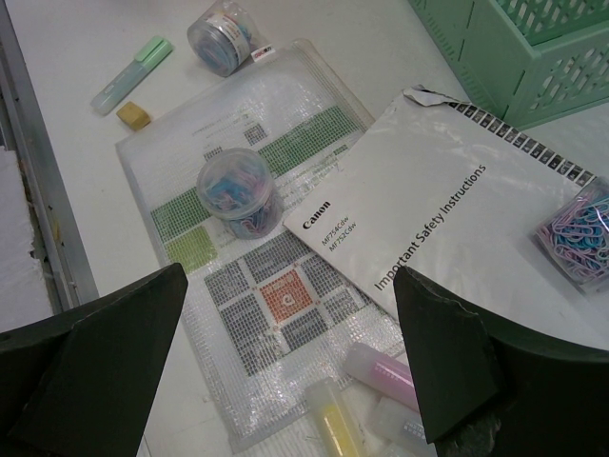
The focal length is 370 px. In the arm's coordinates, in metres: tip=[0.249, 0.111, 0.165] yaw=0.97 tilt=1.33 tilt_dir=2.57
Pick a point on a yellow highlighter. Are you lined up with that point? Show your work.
Yellow highlighter: pixel (339, 432)
Where the gripper would land if it went straight down: (325, 338)
Gap right in the image ≈ 0.009 m
Gap up in the image ≈ -0.063 m
Image right, in the arm's axes = (cos(yaw), sin(yaw)) = (cos(0.97), sin(0.97)) = (0.565, 0.825)
Image up, in the arm's axes = (-sin(yaw), cos(yaw)) = (-0.825, 0.565)
Move = gap right × image right + gap up × image up = 0.009 × (0.565, 0.825) + (-0.063) × (-0.825, 0.565) = (0.057, -0.028) m
Goal = tip + move = (0.249, 0.111) + (0.057, -0.028) = (0.306, 0.083) m
Length of the move = √(0.057² + (-0.028)²) = 0.064 m
Lined up (within 0.02 m)? 0.064 ≥ 0.02, so no
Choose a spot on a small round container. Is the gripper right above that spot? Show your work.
Small round container: pixel (235, 185)
Where the gripper would land if it went straight down: (325, 338)
Gap right in the image ≈ -0.066 m
Gap up in the image ≈ 0.114 m
Image right, in the arm's axes = (cos(yaw), sin(yaw)) = (cos(0.97), sin(0.97)) = (0.565, 0.825)
Image up, in the arm's axes = (-sin(yaw), cos(yaw)) = (-0.825, 0.565)
Move = gap right × image right + gap up × image up = -0.066 × (0.565, 0.825) + 0.114 × (-0.825, 0.565) = (-0.131, 0.010) m
Goal = tip + move = (0.249, 0.111) + (-0.131, 0.010) = (0.118, 0.121) m
Length of the move = √((-0.131)² + 0.010²) = 0.131 m
Lined up (within 0.02 m)? 0.131 ≥ 0.02, so no
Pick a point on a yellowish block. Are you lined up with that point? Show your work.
Yellowish block: pixel (131, 114)
Where the gripper would land if it went straight down: (325, 338)
Gap right in the image ≈ -0.204 m
Gap up in the image ≈ 0.237 m
Image right, in the arm's axes = (cos(yaw), sin(yaw)) = (cos(0.97), sin(0.97)) = (0.565, 0.825)
Image up, in the arm's axes = (-sin(yaw), cos(yaw)) = (-0.825, 0.565)
Move = gap right × image right + gap up × image up = -0.204 × (0.565, 0.825) + 0.237 × (-0.825, 0.565) = (-0.311, -0.034) m
Goal = tip + move = (0.249, 0.111) + (-0.311, -0.034) = (-0.062, 0.077) m
Length of the move = √((-0.311)² + (-0.034)²) = 0.313 m
Lined up (within 0.02 m)? 0.313 ≥ 0.02, so no
